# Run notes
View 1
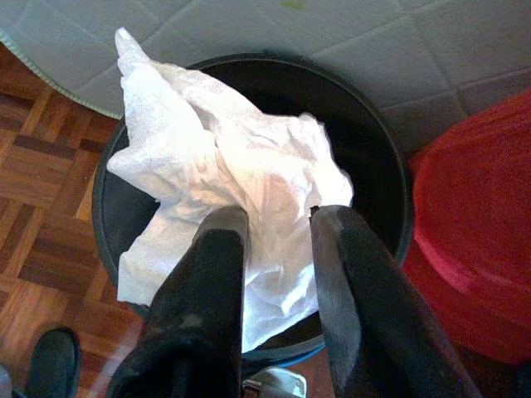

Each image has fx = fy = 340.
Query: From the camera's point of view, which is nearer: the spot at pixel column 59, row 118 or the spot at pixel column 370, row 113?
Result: The spot at pixel column 370, row 113.
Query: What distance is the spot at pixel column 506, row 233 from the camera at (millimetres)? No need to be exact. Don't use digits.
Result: Two hundred twenty millimetres.
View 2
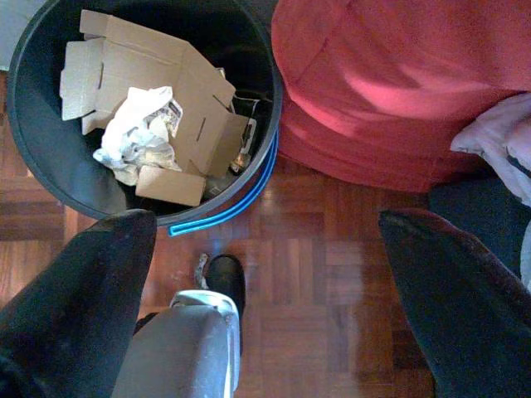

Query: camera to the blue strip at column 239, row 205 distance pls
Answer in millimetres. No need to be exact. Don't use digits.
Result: Four hundred thirty-seven millimetres.
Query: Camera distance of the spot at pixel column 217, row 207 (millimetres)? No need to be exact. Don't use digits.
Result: Three hundred ninety millimetres.
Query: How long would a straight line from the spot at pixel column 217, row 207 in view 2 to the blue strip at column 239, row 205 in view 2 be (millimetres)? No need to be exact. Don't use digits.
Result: Fifty-two millimetres.
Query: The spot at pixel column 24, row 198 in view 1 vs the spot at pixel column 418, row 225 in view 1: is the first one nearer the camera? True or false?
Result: False.
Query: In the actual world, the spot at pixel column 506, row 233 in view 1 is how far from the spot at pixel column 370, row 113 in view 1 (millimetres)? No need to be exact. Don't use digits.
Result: One hundred sixty-eight millimetres.
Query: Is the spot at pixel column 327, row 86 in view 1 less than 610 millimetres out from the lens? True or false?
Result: True.
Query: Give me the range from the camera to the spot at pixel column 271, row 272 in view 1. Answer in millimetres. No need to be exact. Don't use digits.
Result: One hundred eleven millimetres.
